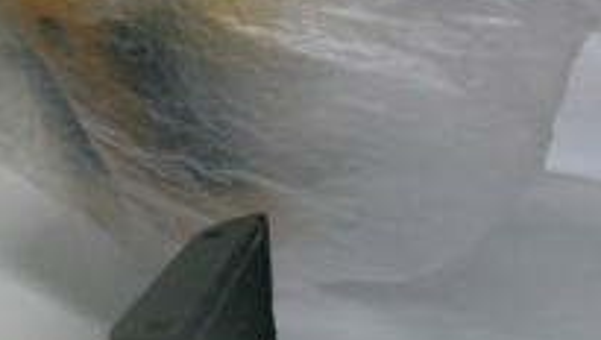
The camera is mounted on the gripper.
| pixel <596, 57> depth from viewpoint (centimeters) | 36.7 |
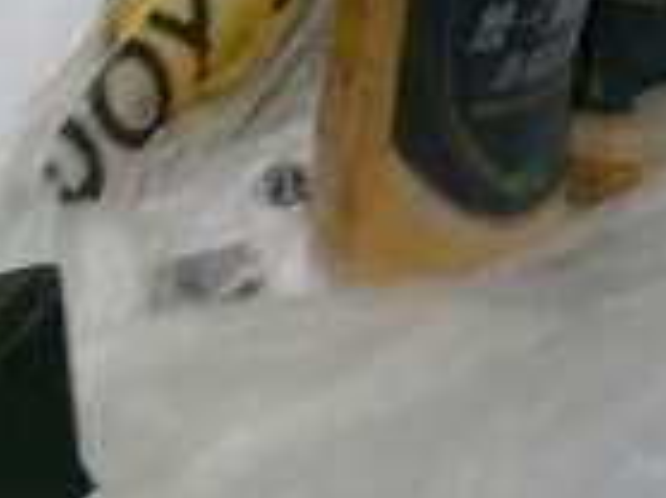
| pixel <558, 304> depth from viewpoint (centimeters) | 24.8 |
